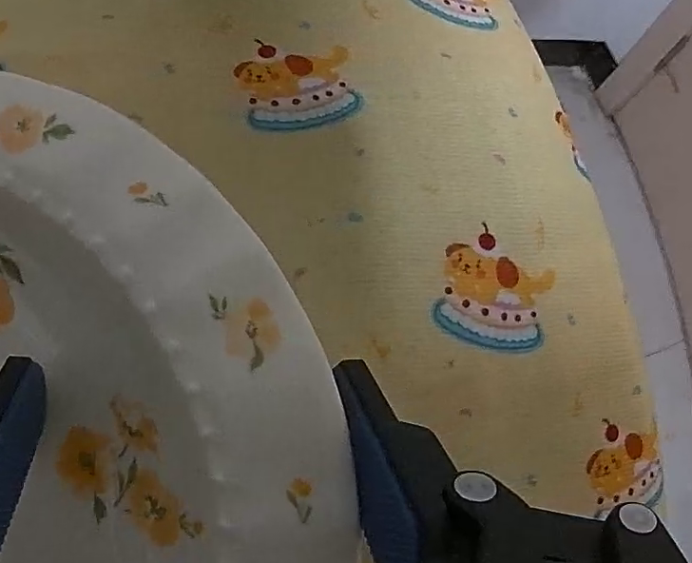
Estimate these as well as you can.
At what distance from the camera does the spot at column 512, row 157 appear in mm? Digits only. 190
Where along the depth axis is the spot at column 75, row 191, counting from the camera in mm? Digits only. 102
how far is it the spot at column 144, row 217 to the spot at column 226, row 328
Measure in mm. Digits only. 26
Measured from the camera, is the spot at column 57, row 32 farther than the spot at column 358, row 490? yes
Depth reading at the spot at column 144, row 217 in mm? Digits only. 105
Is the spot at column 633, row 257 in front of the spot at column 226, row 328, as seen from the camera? no
